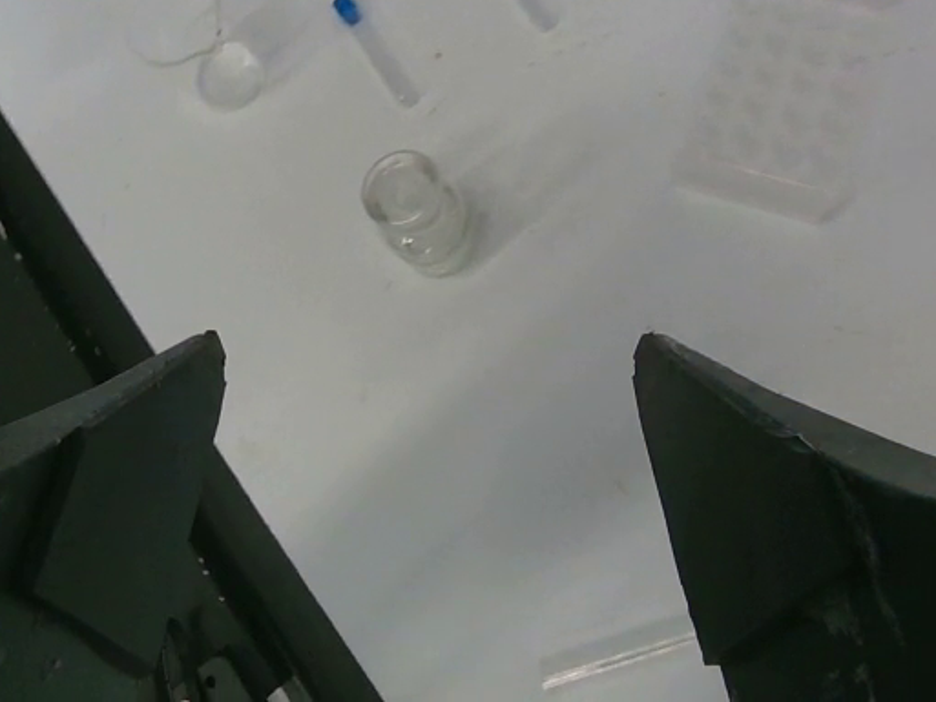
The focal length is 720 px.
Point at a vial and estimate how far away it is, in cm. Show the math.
Pixel: (418, 214)
Edges: (385, 240), (453, 188)
Size in the image = √((453 - 385)² + (240 - 188)²) = 86 px
True size ≈ 4.1 cm
Depth = focal length × true size / size in the image = 720 × 4.1 / 86 = 34.3 cm
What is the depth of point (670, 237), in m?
0.38
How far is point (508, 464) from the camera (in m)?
0.37
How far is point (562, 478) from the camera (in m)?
0.37
